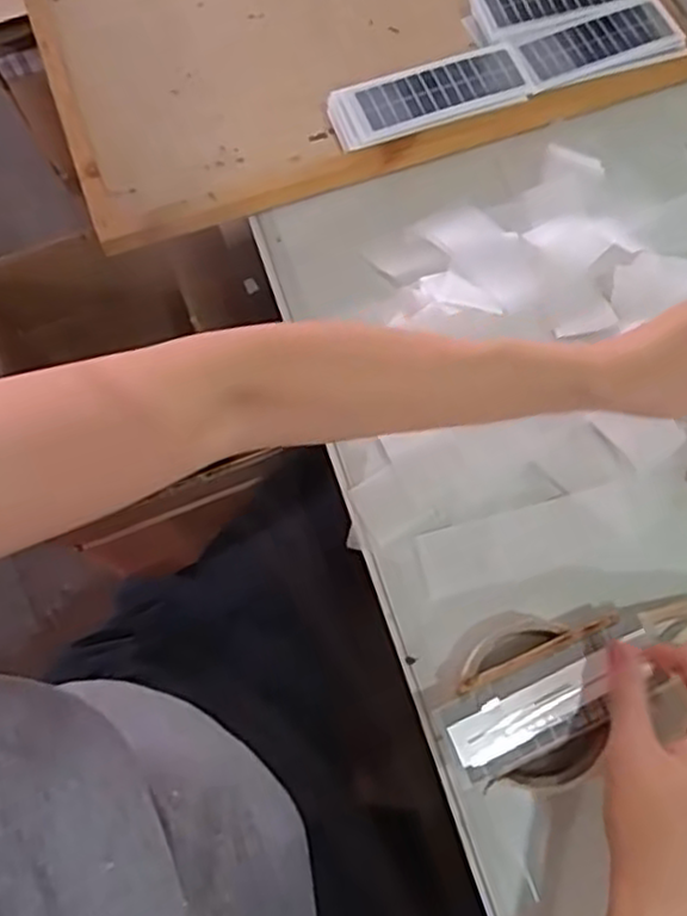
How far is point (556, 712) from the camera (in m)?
0.433
